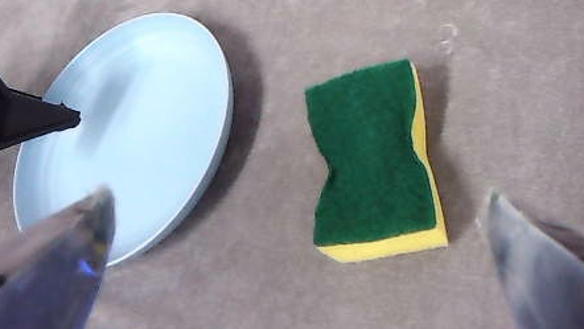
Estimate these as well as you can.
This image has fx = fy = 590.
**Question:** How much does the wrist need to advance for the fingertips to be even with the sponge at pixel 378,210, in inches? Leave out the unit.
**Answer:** 5.7

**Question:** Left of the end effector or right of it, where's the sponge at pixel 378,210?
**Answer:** right

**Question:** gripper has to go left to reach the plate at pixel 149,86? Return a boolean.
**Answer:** True

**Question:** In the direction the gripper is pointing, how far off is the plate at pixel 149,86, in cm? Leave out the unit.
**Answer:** 33.1

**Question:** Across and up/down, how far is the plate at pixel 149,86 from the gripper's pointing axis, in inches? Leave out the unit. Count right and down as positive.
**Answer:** [-4.8, 3.8]

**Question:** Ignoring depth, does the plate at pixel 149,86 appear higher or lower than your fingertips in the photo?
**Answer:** Higher

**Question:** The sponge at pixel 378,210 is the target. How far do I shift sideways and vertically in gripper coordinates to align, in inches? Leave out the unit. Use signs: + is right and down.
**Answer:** [1.5, 3.7]

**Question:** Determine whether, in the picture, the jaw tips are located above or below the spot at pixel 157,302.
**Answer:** Above

